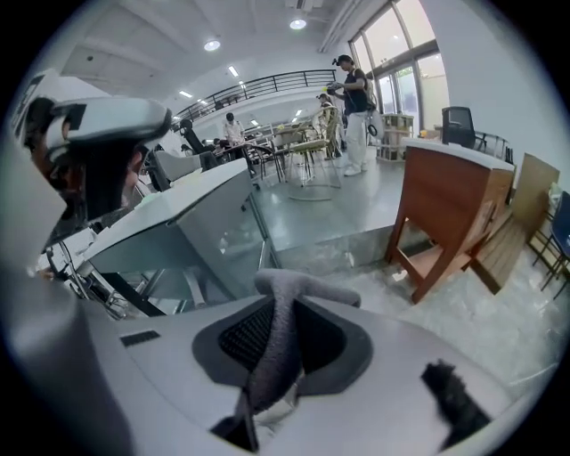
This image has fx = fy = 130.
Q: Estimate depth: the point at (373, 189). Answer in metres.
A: 1.139
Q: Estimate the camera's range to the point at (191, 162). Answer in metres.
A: 0.796
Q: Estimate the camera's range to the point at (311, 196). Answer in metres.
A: 1.249
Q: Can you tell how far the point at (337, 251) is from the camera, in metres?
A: 0.748
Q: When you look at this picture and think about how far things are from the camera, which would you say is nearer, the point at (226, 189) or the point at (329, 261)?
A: point at (226, 189)
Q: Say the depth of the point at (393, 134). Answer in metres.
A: 1.706
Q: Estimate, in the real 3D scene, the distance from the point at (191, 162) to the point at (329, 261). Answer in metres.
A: 1.183
